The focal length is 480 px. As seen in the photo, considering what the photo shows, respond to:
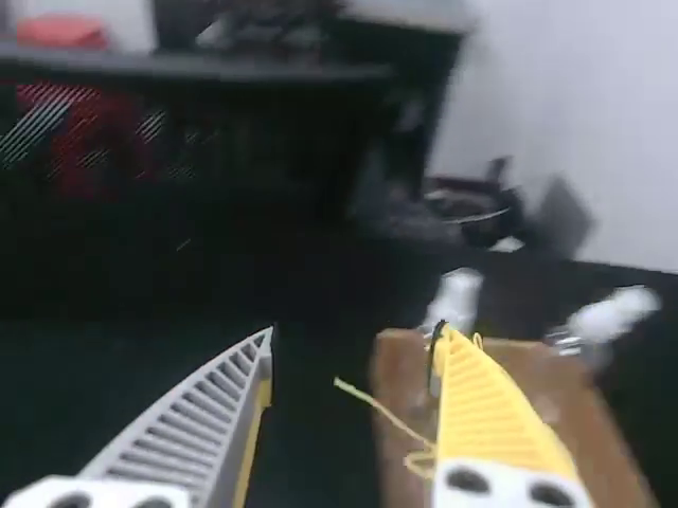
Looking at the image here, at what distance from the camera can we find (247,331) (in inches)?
16.05

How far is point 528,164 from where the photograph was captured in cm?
173.3

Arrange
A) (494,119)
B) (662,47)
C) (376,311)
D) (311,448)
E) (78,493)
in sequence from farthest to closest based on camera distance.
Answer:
(494,119) > (662,47) > (376,311) > (311,448) > (78,493)

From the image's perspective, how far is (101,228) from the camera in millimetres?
485

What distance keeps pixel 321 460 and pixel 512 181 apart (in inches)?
68.31

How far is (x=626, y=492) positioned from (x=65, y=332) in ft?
1.39

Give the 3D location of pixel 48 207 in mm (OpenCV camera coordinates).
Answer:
(-287, -42, 500)

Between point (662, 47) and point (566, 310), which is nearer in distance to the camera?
point (566, 310)

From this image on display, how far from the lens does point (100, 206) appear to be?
0.51 metres

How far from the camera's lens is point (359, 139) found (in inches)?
20.06

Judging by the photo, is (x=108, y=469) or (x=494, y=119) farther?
(x=494, y=119)

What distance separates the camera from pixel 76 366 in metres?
0.36

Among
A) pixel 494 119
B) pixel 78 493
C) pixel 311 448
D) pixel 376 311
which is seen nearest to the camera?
pixel 78 493

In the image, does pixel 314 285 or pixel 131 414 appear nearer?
pixel 131 414

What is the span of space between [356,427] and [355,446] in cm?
1.5

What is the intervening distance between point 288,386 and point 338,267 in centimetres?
14.5

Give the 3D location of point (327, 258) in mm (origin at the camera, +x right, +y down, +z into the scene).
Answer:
(2, 11, 488)

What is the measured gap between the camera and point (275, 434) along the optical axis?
343mm

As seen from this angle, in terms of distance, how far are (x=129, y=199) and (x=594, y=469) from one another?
19.42 inches

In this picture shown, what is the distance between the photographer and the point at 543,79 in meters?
1.68

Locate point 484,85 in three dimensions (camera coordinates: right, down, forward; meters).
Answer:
(0.604, -0.623, 1.842)

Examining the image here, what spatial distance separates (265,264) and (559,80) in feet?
4.88

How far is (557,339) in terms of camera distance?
15.55 inches
